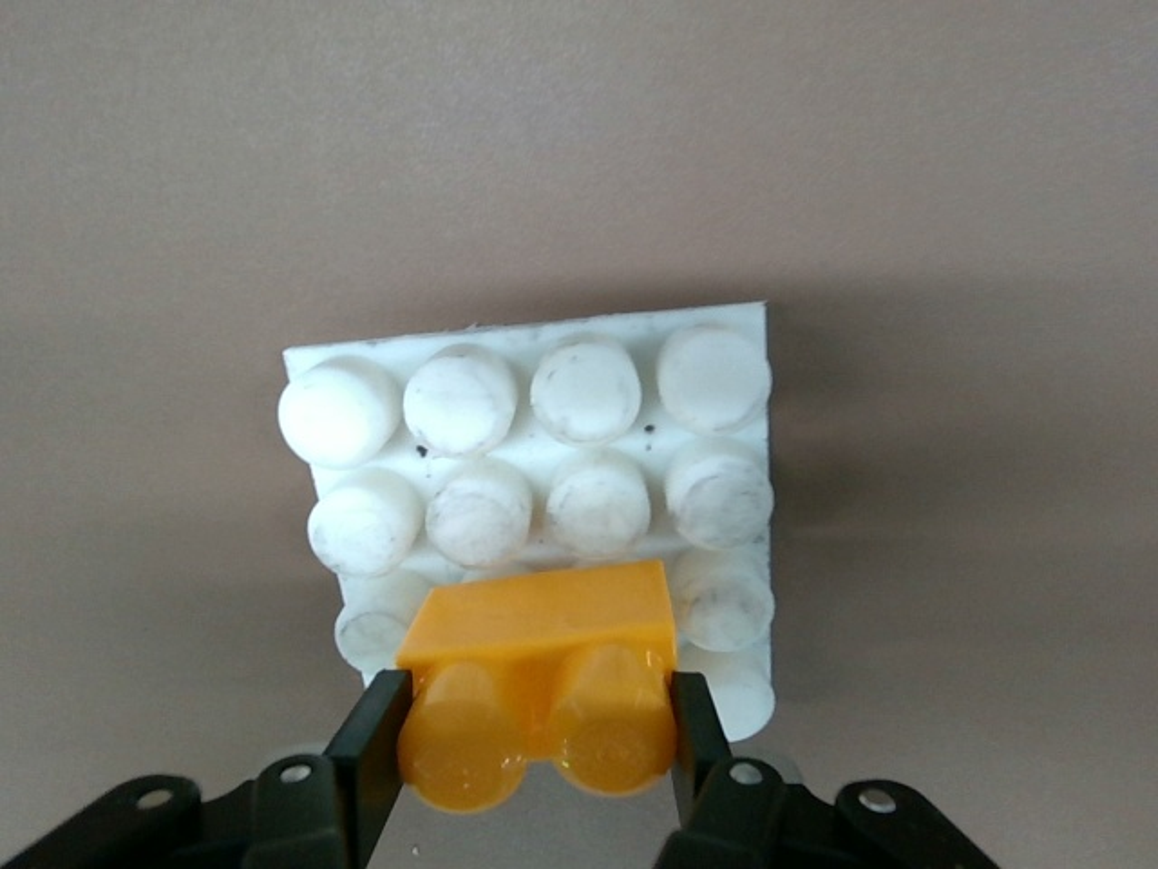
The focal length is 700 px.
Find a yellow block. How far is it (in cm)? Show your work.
Pixel: (536, 665)
Edges: (414, 702), (669, 673)
Span in the image = sqrt((669 - 414)^2 + (702 - 673)^2) = 257 px
True span ≈ 5.4 cm
Depth = focal length * true span / span in the image = 700 * 5.4 / 257 = 14.7 cm
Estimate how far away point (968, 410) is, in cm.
19.7
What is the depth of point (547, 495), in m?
0.192
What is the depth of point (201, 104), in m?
0.171
